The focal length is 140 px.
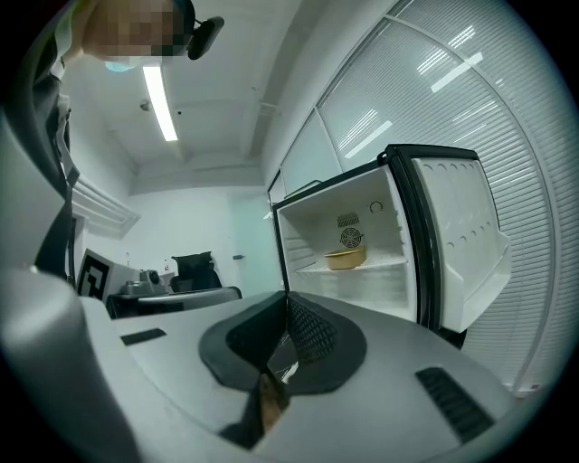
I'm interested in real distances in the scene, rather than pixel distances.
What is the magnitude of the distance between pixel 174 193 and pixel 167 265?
135.8 cm

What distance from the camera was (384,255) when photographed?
43.5cm

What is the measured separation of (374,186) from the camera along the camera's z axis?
364mm

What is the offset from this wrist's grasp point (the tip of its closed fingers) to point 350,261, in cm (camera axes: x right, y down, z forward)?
(18.0, 4.4, 25.7)

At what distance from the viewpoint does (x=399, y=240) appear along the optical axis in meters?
0.405

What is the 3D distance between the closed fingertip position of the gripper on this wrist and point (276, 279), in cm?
262.8

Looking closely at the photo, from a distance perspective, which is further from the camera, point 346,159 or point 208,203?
point 208,203

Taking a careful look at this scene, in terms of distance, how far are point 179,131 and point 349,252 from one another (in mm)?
3176

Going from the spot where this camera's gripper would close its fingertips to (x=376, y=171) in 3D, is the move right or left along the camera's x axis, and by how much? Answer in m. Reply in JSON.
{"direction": "right", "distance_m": 0.223}

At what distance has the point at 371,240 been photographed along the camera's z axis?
475 millimetres

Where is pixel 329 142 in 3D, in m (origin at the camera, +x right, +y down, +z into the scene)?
(0.353, -0.757, 1.069)

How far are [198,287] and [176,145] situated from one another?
2562mm

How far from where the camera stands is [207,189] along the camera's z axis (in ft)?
7.906

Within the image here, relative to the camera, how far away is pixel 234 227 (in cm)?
246.4

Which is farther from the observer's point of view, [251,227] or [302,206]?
[251,227]

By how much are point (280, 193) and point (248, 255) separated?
129.6 cm

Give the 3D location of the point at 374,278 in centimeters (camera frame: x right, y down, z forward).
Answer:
(32.9, 19.8, 46.0)

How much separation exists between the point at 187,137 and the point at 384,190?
10.451 feet

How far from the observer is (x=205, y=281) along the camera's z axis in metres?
0.913

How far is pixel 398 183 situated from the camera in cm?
24.4

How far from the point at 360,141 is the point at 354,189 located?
723 mm

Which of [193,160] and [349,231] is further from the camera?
[193,160]

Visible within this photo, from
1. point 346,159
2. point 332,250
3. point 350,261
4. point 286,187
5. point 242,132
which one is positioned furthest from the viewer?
point 242,132

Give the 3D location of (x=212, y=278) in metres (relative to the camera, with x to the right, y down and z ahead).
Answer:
(-0.642, 0.424, 1.000)

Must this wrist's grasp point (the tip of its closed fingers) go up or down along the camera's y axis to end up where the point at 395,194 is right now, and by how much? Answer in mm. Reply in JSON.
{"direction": "up", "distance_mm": 129}

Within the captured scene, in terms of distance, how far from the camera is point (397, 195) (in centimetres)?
26.2

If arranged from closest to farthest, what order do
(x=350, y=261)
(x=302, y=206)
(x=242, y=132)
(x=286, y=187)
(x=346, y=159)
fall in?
1. (x=350, y=261)
2. (x=302, y=206)
3. (x=346, y=159)
4. (x=286, y=187)
5. (x=242, y=132)
